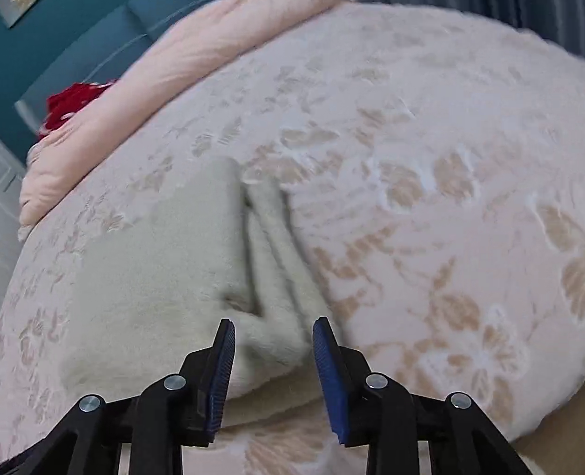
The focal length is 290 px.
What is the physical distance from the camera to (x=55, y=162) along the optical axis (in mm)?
782

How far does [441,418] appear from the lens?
6.3 cm

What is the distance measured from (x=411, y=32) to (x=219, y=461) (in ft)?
2.74

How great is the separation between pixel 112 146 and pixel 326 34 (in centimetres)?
79.6

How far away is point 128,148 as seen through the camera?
2.426ft

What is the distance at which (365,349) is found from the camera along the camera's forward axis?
7.13 inches

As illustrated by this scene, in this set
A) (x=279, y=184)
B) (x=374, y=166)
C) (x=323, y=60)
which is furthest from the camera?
(x=323, y=60)

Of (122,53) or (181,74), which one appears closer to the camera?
(181,74)

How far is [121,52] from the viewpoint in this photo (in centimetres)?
123.6

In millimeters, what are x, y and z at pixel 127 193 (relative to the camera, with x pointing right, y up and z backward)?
(-335, 95, -517)

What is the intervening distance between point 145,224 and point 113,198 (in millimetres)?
369

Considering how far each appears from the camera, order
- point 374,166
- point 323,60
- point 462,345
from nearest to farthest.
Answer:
point 462,345 < point 374,166 < point 323,60

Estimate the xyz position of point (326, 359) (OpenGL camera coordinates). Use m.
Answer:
(0.012, -0.042, -0.093)

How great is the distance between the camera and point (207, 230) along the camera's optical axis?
8.87 inches

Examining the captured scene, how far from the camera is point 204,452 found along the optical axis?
0.553 ft

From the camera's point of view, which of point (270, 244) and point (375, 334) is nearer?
point (375, 334)

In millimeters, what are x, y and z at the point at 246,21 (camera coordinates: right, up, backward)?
(-162, 866, -901)

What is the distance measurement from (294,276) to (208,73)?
0.98 m

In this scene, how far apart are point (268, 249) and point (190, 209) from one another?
3.60 inches

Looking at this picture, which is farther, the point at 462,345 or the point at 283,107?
the point at 283,107

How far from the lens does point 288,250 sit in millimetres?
222

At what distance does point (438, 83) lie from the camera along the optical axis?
353 mm

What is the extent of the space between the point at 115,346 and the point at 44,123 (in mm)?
1488
